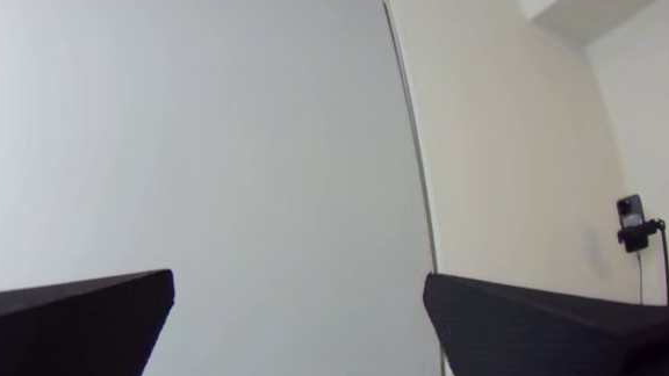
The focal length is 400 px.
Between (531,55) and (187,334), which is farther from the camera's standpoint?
(531,55)

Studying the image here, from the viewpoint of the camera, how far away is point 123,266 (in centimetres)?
51.6

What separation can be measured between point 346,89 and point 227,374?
545 mm

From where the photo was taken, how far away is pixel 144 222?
1.780 ft

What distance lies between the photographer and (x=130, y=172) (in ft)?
1.80

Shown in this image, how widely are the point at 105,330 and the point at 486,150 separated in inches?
35.41

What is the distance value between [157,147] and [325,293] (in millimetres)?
356

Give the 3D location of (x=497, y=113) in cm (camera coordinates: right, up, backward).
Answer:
(40.7, 18.3, -92.2)

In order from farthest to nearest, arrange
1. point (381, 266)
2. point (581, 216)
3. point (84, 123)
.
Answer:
1. point (581, 216)
2. point (381, 266)
3. point (84, 123)

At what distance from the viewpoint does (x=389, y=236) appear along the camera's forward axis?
0.71 m

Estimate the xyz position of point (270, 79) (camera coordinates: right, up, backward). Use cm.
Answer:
(-11.3, 19.3, -68.5)

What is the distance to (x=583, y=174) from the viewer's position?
1046mm

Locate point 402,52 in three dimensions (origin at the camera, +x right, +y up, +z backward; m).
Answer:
(0.153, 0.296, -0.835)

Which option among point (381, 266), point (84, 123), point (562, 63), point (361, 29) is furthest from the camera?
point (562, 63)

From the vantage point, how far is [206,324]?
0.55 meters

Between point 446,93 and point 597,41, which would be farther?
point 597,41

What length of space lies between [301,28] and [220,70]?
0.20 meters

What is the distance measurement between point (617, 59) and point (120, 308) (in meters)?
1.64

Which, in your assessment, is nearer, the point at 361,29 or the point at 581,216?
the point at 361,29

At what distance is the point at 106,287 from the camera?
0.07 metres

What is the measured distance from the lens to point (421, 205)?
75.3 centimetres

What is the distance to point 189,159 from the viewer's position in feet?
1.95

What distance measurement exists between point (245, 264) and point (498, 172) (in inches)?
23.80
